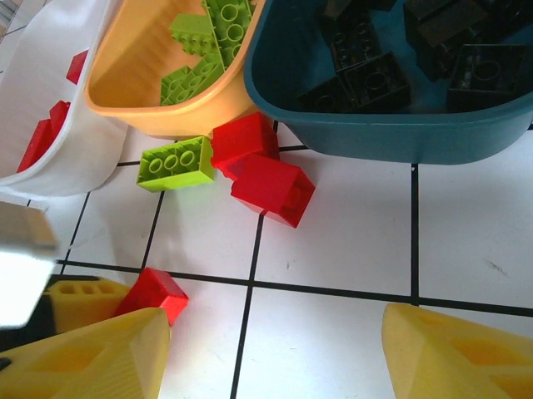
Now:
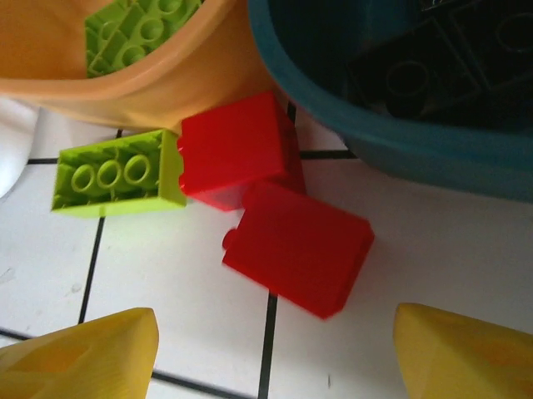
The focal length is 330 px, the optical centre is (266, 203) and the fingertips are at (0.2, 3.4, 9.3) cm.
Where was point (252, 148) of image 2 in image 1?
[248, 139]
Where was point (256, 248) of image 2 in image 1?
[247, 186]
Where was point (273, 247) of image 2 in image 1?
[255, 184]
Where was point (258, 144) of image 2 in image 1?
[251, 137]
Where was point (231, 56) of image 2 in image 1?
[237, 96]
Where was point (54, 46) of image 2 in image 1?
[141, 94]
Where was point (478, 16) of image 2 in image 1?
[357, 73]
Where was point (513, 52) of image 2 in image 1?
[370, 89]
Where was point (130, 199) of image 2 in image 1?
[182, 173]
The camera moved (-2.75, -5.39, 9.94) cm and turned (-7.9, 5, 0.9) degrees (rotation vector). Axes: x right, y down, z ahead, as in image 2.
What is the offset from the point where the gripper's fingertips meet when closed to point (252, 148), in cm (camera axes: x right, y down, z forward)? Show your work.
Match in image 1: (248, 139)
Lens distortion: small
Without the rotation = (248, 139) rotated by (7.9, -5, -0.9) degrees = (216, 90)
Disparity in y = 90 - 148 = -58 px
Pixels from centre = 90 - 203 = -113 px
Depth = (focal length * move down - pixels from centre * move ahead) / disparity = (330 * (-5.39) - (-113) * 9.94) / (-58) = (-1778.7 - (-1123.22)) / (-58) = -655.48 / (-58) = 11.3 cm
Right of the camera = (x - centre x) * depth / focal length = (252 - 266) * 11.3 / 330 = -0.5 cm
Down from the camera = (y - centre y) * depth / focal length = (148 - 203) * 11.3 / 330 = -1.9 cm
From the fingertips = (right, down, depth) - fingertips = (-0.5, -1.9, 11.3) - (0.2, 3.4, 9.3) = (-0.7, -5.3, 2.0) cm
Between the fingers? no
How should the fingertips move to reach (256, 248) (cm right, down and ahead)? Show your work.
Match in image 1: (247, 186)
Lens distortion: small
Without the rotation = (247, 186) rotated by (7.9, -5, -0.9) degrees = (217, 140)
Disparity in y = 140 - 248 = -108 px
Pixels from centre = 140 - 203 = -63 px
Depth = (focal length * move down - pixels from centre * move ahead) / disparity = (330 * (-5.39) - (-63) * 9.94) / (-108) = (-1778.7 - (-626.22)) / (-108) = -1152.48 / (-108) = 10.7 cm
Right of the camera = (x - centre x) * depth / focal length = (256 - 266) * 10.7 / 330 = -0.3 cm
Down from the camera = (y - centre y) * depth / focal length = (248 - 203) * 10.7 / 330 = 1.5 cm
From the fingertips = (right, down, depth) - fingertips = (-0.3, 1.5, 10.7) - (0.2, 3.4, 9.3) = (-0.5, -1.9, 1.4) cm
Between the fingers? no
